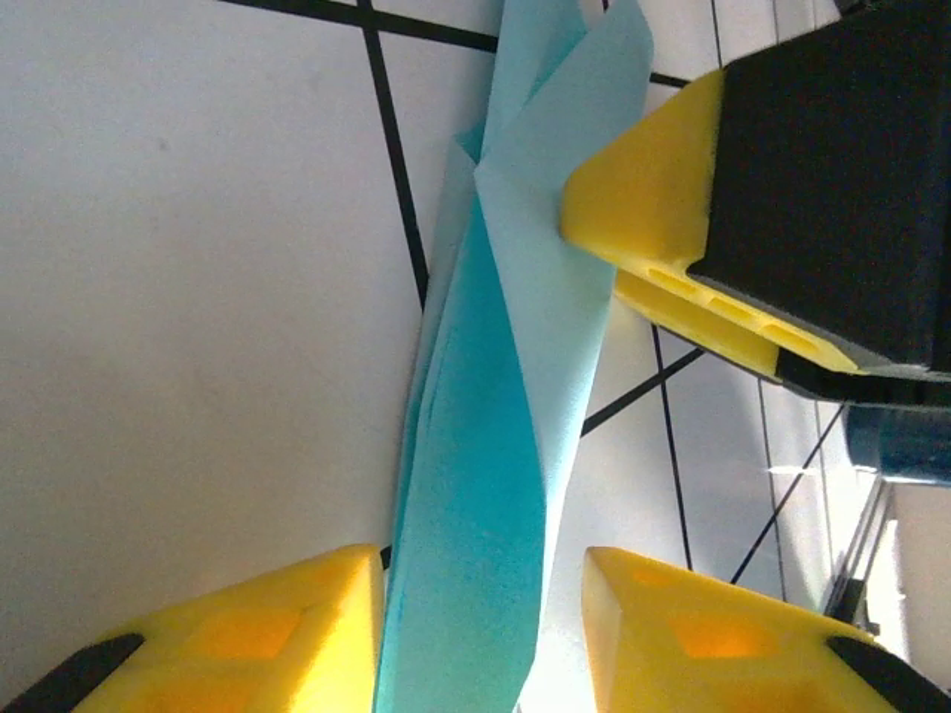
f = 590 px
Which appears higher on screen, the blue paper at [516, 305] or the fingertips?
the blue paper at [516, 305]

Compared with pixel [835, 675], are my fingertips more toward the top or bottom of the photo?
top

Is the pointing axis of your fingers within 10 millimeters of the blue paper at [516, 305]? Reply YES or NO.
NO

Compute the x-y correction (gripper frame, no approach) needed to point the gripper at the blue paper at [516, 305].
8 millimeters right; 27 millimeters up

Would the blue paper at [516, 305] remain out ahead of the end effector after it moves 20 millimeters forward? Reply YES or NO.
YES

